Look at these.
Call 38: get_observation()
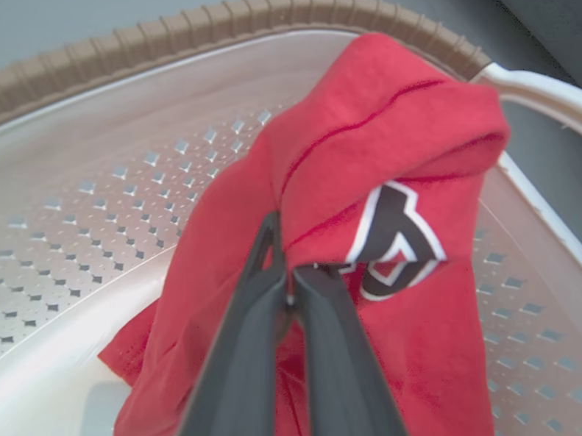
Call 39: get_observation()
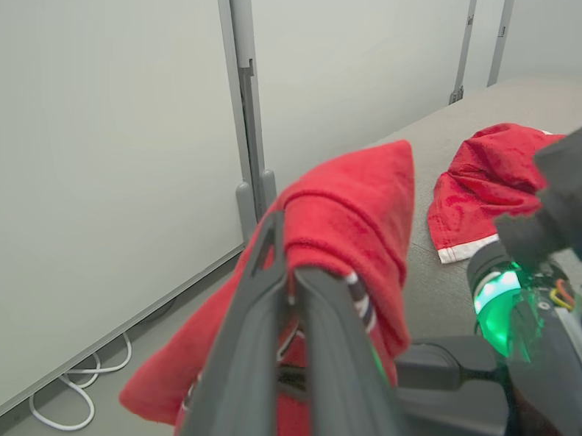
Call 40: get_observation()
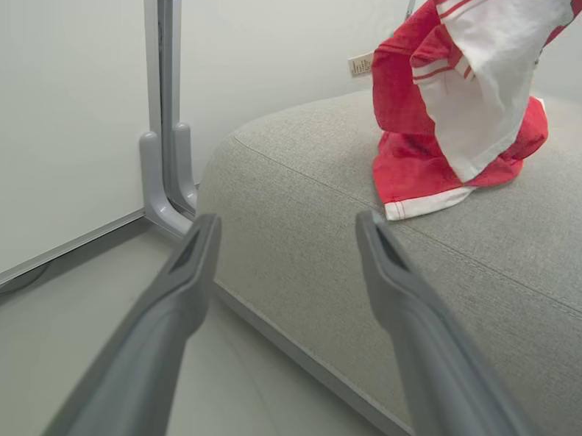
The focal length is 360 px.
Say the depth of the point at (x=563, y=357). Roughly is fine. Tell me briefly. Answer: Roughly 283 mm from the viewpoint.
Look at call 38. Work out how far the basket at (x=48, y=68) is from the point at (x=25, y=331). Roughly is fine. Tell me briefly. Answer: About 146 mm, straight-line.
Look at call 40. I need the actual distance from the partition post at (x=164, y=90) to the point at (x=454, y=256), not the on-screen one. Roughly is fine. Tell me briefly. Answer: Estimated: 577 mm.
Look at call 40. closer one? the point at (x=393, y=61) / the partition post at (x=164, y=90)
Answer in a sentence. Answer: It's the point at (x=393, y=61).
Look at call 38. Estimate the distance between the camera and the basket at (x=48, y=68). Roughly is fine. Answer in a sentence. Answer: It's roughly 86 mm from the lens.
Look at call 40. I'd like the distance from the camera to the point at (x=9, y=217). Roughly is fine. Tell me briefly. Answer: Approximately 530 mm.
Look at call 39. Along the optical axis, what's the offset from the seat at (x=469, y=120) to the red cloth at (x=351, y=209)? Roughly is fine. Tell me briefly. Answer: Close to -634 mm.
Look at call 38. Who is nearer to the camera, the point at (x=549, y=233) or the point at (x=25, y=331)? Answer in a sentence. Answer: It looks like the point at (x=549, y=233) is nearer.
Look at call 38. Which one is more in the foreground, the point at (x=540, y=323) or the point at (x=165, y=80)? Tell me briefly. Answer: The point at (x=165, y=80), it seems.
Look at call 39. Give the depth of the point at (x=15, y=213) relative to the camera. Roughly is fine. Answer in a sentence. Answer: That's 513 mm.
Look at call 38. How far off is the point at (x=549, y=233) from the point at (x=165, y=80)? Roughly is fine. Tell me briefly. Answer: roughly 138 mm
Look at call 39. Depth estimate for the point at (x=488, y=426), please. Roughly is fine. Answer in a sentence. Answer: The depth is 100 mm.
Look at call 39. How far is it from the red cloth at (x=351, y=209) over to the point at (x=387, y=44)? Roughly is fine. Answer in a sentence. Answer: It's about 1089 mm.
